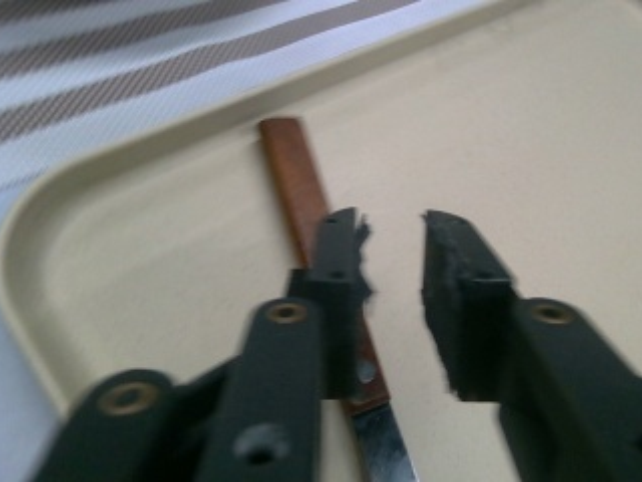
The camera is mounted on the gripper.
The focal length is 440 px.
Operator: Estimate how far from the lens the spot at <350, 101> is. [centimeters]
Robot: 17.6 cm
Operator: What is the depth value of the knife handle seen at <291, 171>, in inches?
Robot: 5.9 in
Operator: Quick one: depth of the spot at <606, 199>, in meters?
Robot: 0.191 m
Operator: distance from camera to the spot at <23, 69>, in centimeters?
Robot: 15.1 cm
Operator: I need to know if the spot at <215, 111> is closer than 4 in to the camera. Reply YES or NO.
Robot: NO
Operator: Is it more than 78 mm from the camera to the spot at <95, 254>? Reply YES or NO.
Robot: YES
